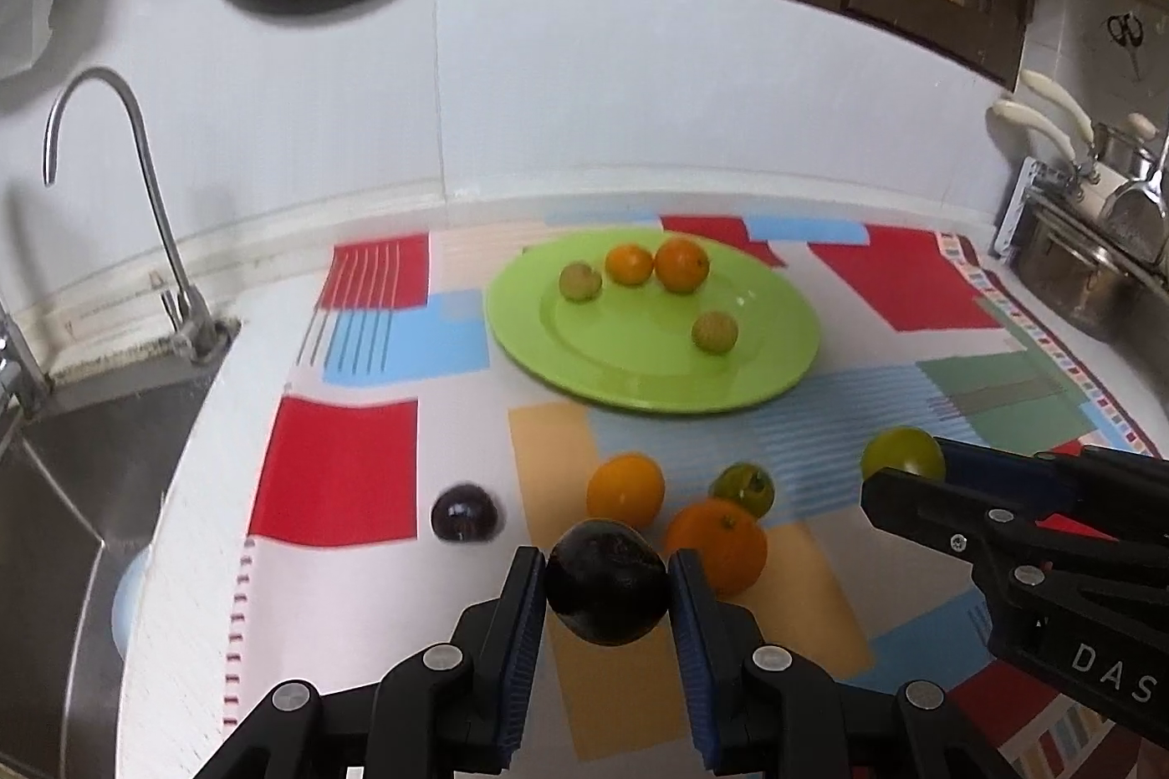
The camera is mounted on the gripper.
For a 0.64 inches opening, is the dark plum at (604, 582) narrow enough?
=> No
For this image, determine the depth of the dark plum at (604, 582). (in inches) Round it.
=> 4
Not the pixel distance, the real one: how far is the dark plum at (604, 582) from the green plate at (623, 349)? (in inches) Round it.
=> 9
